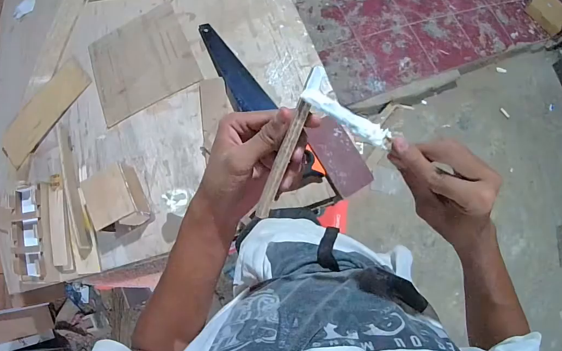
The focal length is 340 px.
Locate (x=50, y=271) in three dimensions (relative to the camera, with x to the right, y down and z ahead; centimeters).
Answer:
(-60.6, 25.9, 70.7)

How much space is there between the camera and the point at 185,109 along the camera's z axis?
0.828m

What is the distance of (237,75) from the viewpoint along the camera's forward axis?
83.5 centimetres

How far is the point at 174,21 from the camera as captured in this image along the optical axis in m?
0.883

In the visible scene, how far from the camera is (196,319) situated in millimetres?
335

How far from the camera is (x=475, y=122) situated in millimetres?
1501

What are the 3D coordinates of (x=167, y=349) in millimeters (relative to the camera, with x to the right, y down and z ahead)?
(-133, 206, 339)

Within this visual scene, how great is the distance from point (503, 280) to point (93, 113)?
997 mm

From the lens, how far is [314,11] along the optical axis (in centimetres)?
152.1

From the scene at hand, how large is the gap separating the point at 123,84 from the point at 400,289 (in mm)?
859

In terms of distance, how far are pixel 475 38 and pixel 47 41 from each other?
196.9 cm

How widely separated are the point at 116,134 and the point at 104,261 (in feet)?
1.131

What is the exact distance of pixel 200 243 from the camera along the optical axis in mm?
321

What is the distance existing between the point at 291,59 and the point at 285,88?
8.3cm

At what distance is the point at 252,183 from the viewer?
323 millimetres

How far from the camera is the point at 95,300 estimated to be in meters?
1.447

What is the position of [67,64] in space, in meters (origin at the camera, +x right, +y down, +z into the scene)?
(-0.686, -0.348, 0.869)
